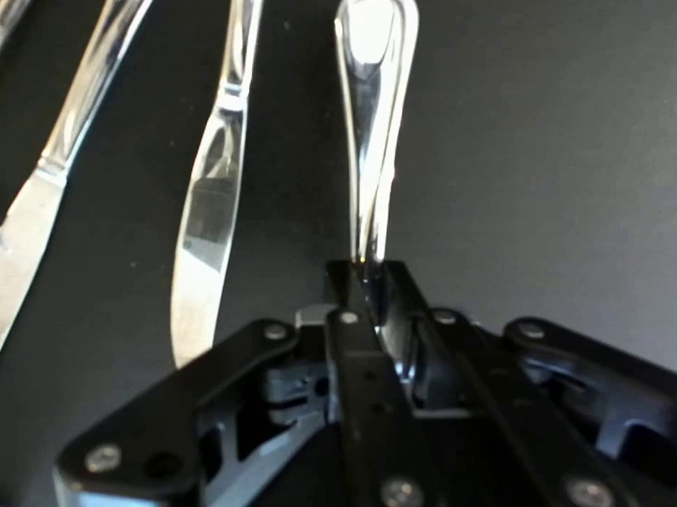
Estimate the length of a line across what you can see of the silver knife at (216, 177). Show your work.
Physical size ≈ 1.7 cm
Edges: (192, 173), (240, 182)
Size in the image = sqrt((240 - 192)^2 + (182 - 173)^2) = 49 px
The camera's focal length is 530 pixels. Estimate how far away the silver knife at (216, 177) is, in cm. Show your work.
Depth = focal length * physical size / size in the image = 530 * 1.7 / 49 = 18.4 cm
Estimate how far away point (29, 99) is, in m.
0.173
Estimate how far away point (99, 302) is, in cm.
19.8
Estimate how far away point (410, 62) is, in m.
0.162
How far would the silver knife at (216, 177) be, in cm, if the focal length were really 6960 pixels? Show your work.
Depth = focal length * physical size / size in the image = 6960 * 1.7 / 49 = 241.5 cm
